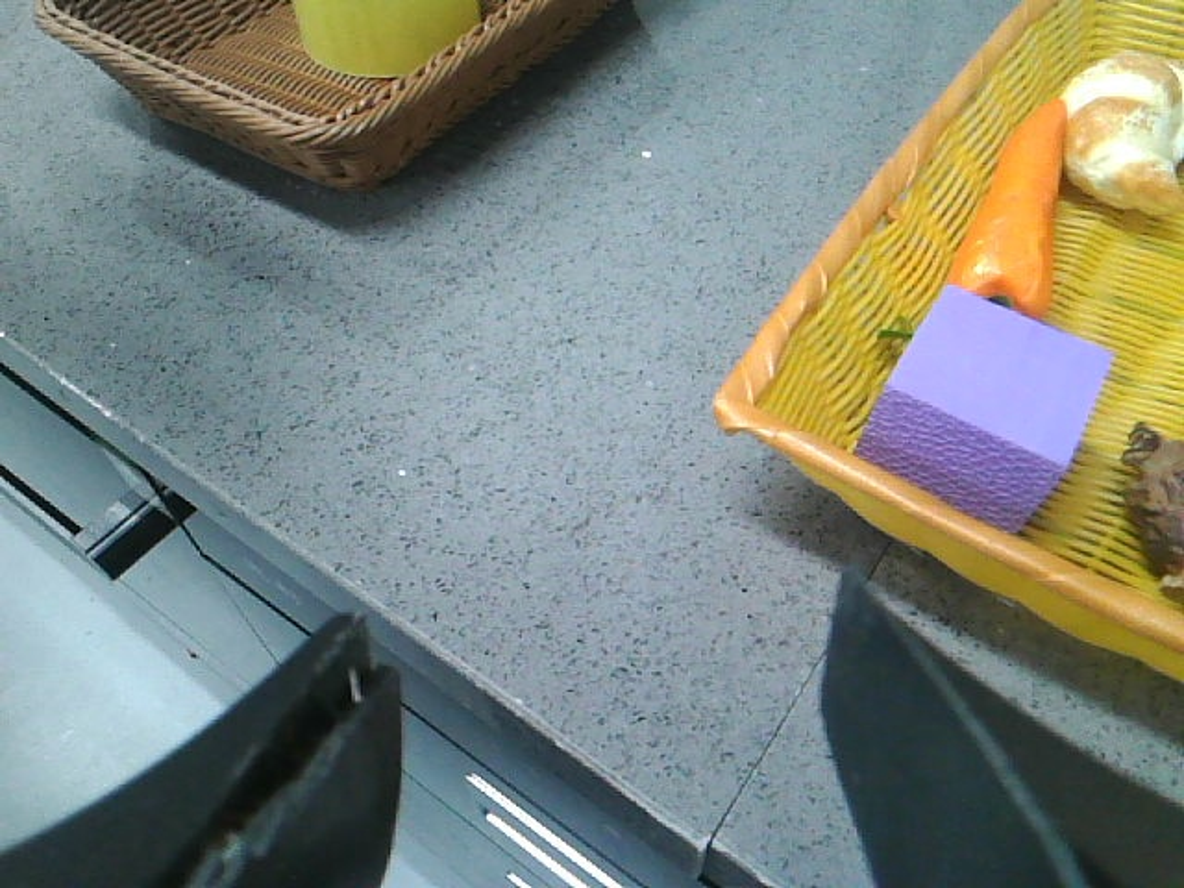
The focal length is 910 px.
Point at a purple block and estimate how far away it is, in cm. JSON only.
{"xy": [985, 407], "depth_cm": 29.4}
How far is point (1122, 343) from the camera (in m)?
0.401
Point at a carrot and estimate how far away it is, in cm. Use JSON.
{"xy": [1005, 254], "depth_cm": 37.9}
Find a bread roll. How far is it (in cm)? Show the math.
Pixel: (1123, 139)
Opposite edges: (1122, 54), (1122, 208)
Span in pixels = 208 - 54 = 154 px
True span ~ 7.5 cm
Distance = focal length * true span / span in pixels = 910 * 7.5 / 154 = 44.3 cm
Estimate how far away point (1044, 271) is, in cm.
37.8
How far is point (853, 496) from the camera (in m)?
0.295
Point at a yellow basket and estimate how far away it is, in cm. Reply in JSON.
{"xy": [803, 389], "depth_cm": 33.2}
